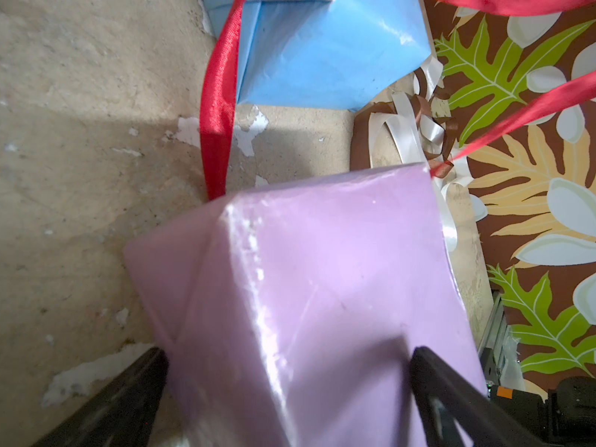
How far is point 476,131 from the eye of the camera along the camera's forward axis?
22.27 inches

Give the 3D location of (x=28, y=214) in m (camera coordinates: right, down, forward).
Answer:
(-0.092, -0.003, 0.083)

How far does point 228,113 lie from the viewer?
0.13 meters

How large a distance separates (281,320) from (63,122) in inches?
4.26

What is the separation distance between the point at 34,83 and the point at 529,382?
2.823 ft

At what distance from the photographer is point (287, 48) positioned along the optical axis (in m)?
0.12

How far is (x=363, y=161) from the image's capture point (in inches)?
8.84

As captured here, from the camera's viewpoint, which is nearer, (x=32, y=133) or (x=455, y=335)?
(x=32, y=133)

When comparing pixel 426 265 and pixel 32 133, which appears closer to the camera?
pixel 32 133

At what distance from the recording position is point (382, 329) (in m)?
0.09

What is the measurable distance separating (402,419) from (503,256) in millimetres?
638

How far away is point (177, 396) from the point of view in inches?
3.88

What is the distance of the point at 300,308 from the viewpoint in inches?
2.61

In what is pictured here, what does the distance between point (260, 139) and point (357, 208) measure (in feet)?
0.31

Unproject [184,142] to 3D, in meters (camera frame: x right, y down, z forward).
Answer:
(-0.057, -0.038, 0.125)

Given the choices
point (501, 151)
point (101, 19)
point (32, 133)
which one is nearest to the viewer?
point (32, 133)

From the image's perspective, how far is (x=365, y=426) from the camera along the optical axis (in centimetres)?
7.6

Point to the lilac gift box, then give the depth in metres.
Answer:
(321, 289), 0.072 metres
